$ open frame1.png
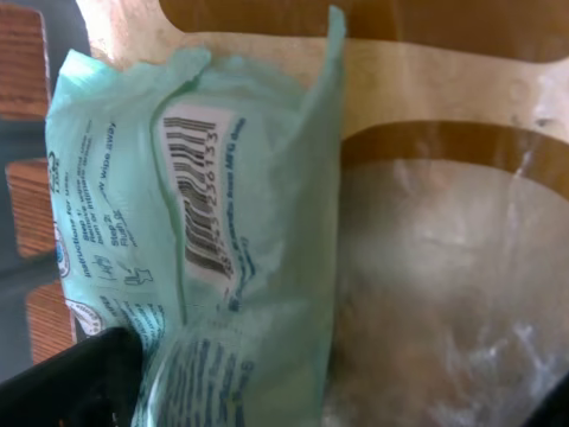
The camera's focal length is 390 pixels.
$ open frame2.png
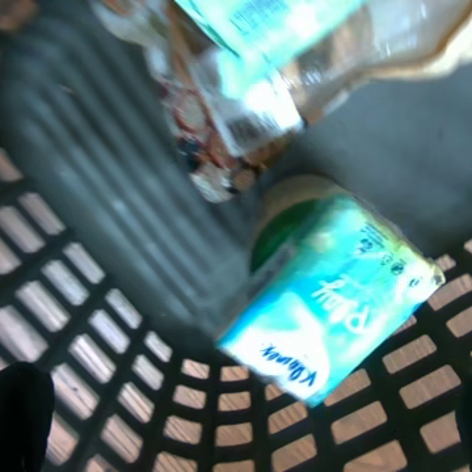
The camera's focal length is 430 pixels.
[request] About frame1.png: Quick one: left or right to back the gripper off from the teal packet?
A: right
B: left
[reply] A
